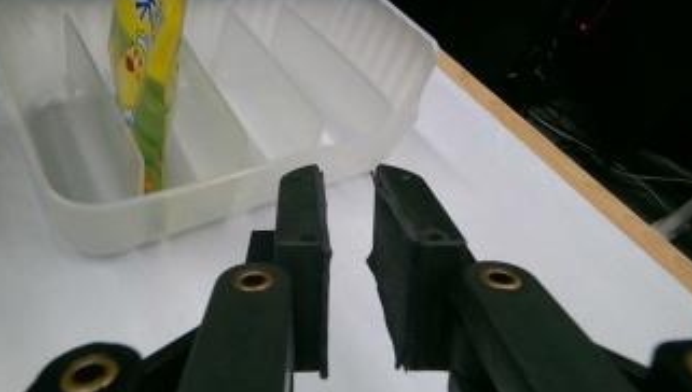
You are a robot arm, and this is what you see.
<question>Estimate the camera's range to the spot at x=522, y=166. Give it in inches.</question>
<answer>15.9 in.</answer>
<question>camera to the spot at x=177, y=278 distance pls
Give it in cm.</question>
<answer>I'd say 23.5 cm.</answer>
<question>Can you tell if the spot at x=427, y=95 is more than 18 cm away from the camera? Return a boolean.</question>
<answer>true</answer>
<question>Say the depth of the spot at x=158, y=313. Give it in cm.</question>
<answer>22.0 cm or so.</answer>
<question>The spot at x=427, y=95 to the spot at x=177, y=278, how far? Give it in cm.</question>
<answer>I get 28.7 cm.</answer>
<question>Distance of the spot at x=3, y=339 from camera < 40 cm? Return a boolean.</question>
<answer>true</answer>
